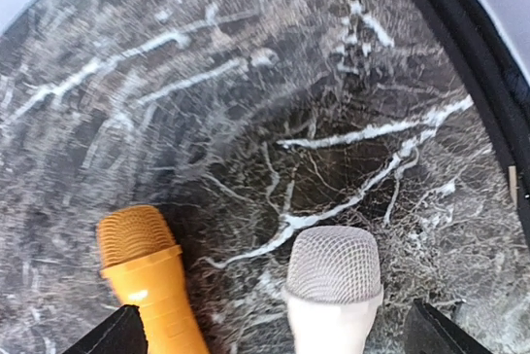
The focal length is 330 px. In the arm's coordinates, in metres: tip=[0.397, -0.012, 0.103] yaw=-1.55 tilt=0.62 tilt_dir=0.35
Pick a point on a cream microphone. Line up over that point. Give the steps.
Cream microphone: pixel (334, 288)
Spot straight below the gripper: (299, 290)
Gap right in the picture: about 0.015 m
Gap up in the picture: about 0.002 m
Picture right, in the arm's axes = (cos(yaw), sin(yaw)) = (cos(-1.55), sin(-1.55)) = (0.021, -1.000)
Picture up, in the arm's axes = (-sin(yaw), cos(yaw)) = (1.000, 0.021)
Move = gap right * picture right + gap up * picture up = 0.015 * (0.021, -1.000) + 0.002 * (1.000, 0.021) = (0.002, -0.015) m
Goal = tip + move = (0.397, -0.012) + (0.002, -0.015) = (0.399, -0.027) m
Length of the move = sqrt(0.002^2 + (-0.015)^2) = 0.015 m
Lined up before moving (within 0.02 m)? 0.015 < 0.02, so yes
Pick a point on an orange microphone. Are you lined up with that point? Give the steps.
Orange microphone: pixel (142, 262)
Spot straight below the gripper: (299, 290)
Gap right in the picture: about -0.084 m
Gap up in the picture: about 0.007 m
Picture right, in the arm's axes = (cos(yaw), sin(yaw)) = (cos(-1.55), sin(-1.55)) = (0.021, -1.000)
Picture up, in the arm's axes = (-sin(yaw), cos(yaw)) = (1.000, 0.021)
Move = gap right * picture right + gap up * picture up = -0.084 * (0.021, -1.000) + 0.007 * (1.000, 0.021) = (0.005, 0.084) m
Goal = tip + move = (0.397, -0.012) + (0.005, 0.084) = (0.402, 0.072) m
Length of the move = sqrt(0.005^2 + 0.084^2) = 0.084 m
Lined up (within 0.02 m)? 0.084 >= 0.02, so no
